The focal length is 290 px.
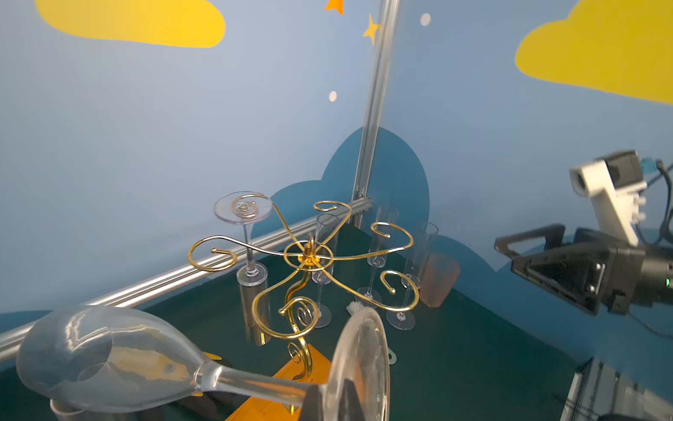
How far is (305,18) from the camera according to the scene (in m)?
0.647

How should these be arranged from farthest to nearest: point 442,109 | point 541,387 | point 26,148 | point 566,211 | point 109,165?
point 442,109 > point 566,211 > point 541,387 > point 109,165 > point 26,148

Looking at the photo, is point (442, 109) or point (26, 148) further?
point (442, 109)

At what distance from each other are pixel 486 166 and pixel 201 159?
0.666 m

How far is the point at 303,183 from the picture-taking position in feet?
2.725

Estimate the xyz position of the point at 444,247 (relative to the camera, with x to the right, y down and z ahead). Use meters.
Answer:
(0.319, 0.107, 0.871)

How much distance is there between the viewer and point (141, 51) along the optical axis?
0.459m

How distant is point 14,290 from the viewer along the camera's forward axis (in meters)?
0.438

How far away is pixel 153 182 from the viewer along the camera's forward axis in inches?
21.16

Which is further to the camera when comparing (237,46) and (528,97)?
(528,97)

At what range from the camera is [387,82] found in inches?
34.36

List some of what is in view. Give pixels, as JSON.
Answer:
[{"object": "wine glass rack", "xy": [308, 257]}]

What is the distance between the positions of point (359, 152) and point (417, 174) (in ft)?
0.665

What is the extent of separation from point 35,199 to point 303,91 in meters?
0.531

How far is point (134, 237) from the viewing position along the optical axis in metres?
0.547

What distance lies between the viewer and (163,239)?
1.937 feet

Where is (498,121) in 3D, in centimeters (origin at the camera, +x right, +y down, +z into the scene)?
(37.6, -18.9, 70.3)

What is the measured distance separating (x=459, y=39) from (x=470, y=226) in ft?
1.408
